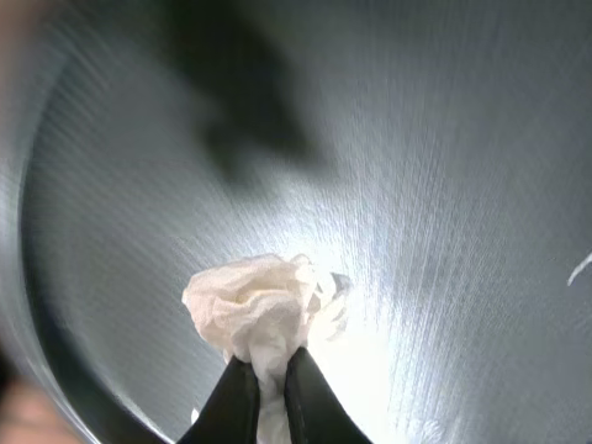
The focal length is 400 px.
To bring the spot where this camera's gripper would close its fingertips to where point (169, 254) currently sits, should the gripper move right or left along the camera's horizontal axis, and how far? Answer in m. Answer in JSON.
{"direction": "left", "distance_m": 0.049}

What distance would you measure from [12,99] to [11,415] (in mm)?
168

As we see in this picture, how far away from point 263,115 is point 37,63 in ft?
0.271

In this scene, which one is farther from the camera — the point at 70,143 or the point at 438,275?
the point at 438,275

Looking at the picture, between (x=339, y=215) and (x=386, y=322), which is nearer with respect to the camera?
(x=339, y=215)

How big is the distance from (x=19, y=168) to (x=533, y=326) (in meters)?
0.247

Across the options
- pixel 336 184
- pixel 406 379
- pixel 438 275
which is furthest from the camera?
pixel 406 379

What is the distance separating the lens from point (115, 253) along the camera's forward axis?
0.170 metres

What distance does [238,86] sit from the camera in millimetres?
147

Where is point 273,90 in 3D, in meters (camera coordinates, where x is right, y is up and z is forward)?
(-0.009, 0.049, 0.149)

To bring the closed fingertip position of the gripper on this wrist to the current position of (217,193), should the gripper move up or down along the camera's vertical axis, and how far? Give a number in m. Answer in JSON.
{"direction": "up", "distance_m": 0.046}

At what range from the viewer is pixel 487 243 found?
7.25 inches

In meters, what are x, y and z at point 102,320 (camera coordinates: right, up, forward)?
(-0.091, -0.046, 0.183)

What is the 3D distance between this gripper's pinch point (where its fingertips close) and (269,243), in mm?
82

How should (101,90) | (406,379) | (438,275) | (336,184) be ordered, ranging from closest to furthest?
(101,90), (336,184), (438,275), (406,379)

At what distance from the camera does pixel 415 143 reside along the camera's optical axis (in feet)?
0.531

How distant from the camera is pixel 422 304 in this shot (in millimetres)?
195

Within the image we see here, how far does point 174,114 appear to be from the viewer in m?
0.149

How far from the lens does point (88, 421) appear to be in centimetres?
19.7

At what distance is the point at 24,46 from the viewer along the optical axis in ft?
0.443

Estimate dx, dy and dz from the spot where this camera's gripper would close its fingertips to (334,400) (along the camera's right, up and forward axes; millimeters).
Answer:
(13, 5, -29)

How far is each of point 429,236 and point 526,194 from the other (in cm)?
4.3

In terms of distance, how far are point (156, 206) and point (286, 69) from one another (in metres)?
0.075

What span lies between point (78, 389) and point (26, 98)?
0.140 m

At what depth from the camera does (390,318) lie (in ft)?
0.645

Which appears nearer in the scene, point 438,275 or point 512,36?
point 512,36

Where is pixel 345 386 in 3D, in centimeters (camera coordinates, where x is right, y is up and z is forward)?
(2.6, -8.7, 21.3)
